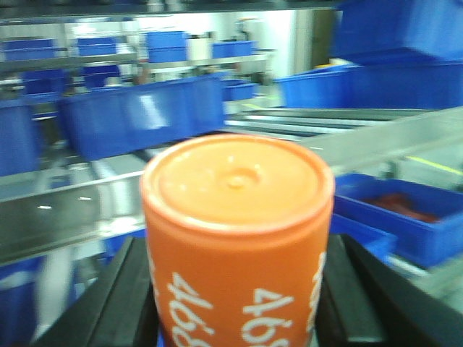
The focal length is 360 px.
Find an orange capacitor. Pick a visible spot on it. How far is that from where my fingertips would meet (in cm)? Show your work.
Where the fingertips would meet: at (232, 250), depth ≈ 12.0 cm
Orange capacitor: at (239, 239), depth ≈ 7.0 cm
Ahead = object depth - fingertip depth = 7.0 - 12.0 = -5.0 cm
Right of the fingertips ≈ 0.1 cm
Down from the fingertips ≈ -1.5 cm
Distance = √(ahead² + right² + down²) = √((-5.0)² + 0.1² + (-1.5)²) = 5.2 cm
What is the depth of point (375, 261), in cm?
10.0
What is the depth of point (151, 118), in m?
1.022
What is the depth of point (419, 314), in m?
0.079
